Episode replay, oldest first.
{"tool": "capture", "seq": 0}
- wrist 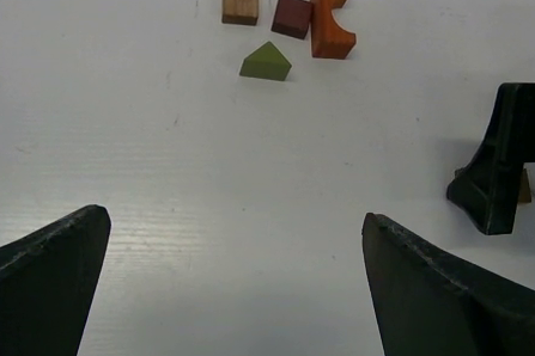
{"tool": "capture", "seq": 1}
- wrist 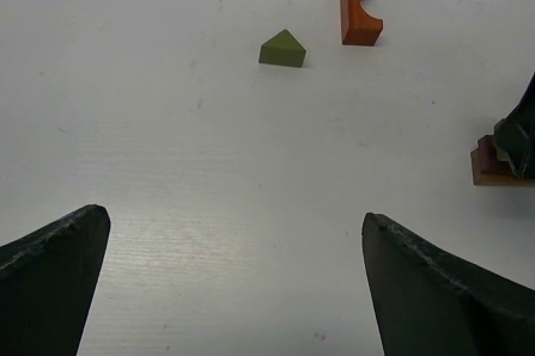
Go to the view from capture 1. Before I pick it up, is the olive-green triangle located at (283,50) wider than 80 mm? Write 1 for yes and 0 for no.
0
